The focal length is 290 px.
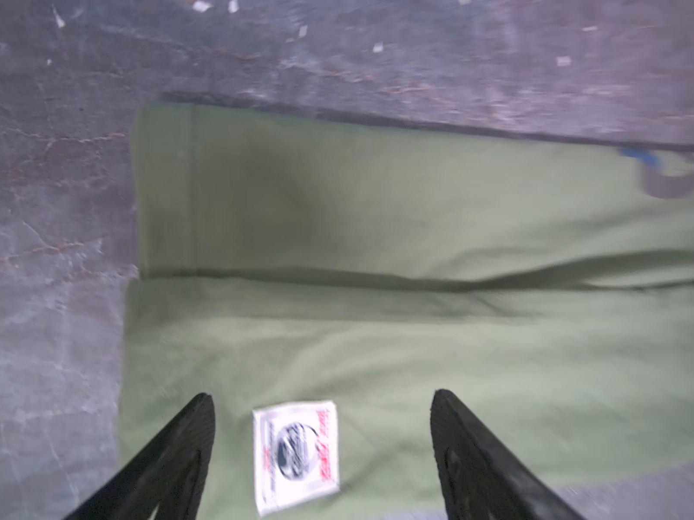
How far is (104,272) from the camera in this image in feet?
0.42

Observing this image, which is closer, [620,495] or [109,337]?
[109,337]

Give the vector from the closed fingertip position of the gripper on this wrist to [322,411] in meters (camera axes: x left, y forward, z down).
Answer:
(0.005, 0.063, 0.028)

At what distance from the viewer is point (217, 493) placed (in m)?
0.15

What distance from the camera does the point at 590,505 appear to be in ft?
0.72

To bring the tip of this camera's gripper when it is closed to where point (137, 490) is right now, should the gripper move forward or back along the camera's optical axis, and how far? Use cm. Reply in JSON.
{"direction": "back", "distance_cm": 3.7}

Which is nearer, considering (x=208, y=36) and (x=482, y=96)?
(x=208, y=36)

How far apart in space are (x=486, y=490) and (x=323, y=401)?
0.10 m

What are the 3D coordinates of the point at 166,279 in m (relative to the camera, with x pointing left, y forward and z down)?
(0.087, 0.134, 0.009)

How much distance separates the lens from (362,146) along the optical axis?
15.5cm

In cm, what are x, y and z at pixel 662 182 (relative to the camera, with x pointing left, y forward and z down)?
(-21.2, 21.4, -5.0)

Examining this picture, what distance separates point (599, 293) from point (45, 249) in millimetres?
309

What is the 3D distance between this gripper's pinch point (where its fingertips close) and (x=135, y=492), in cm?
5.1

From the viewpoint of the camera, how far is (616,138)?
7.93 inches

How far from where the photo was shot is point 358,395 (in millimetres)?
163

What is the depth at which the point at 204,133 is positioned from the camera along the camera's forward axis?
5.25 inches

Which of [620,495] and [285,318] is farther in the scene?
[620,495]

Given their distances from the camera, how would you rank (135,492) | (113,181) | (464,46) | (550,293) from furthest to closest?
(550,293)
(464,46)
(113,181)
(135,492)

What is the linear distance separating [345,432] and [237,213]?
0.12 metres

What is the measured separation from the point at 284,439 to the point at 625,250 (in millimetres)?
241

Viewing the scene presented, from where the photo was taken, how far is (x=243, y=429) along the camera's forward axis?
0.15 metres

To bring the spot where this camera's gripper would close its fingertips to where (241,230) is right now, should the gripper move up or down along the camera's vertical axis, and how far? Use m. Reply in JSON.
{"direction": "up", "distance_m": 0.062}

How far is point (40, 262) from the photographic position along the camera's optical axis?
0.12 metres

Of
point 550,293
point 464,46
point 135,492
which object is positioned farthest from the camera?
point 550,293

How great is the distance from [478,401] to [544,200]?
4.78 inches

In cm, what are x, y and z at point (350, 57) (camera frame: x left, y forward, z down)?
(-0.1, 15.0, -9.9)

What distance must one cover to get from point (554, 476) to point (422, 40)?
0.27 metres
